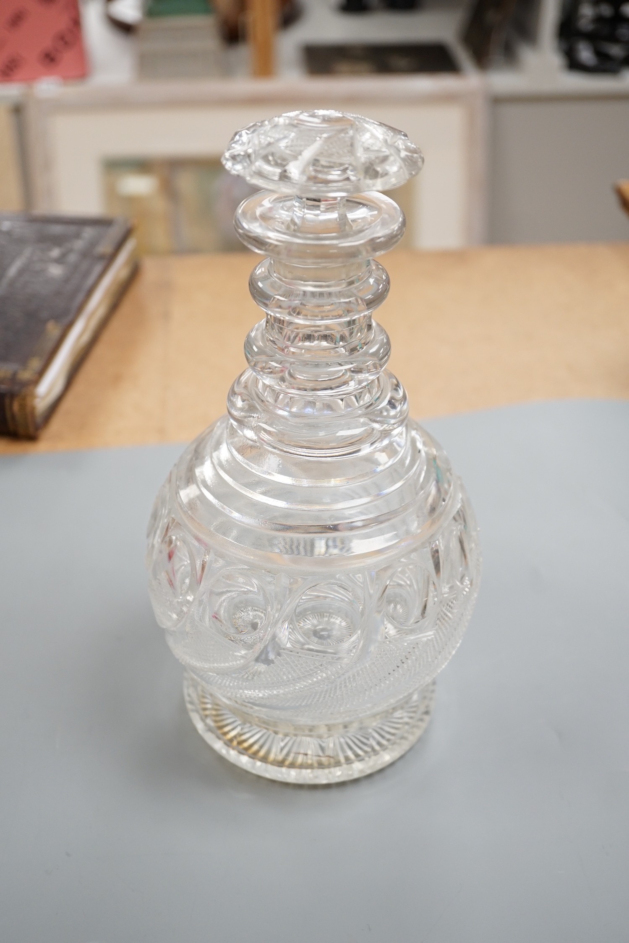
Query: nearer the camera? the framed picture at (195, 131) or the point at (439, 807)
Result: Pretty sure it's the point at (439, 807).
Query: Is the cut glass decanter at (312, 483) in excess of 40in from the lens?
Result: no
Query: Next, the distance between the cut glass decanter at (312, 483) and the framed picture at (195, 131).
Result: Approximately 40.5in.
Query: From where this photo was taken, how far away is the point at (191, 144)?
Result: I'd estimate 62.7in.
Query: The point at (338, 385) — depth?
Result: 24.7in.
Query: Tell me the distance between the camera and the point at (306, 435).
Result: About 24.8in.
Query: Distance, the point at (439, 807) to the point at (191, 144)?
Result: It comes to 41.5in.
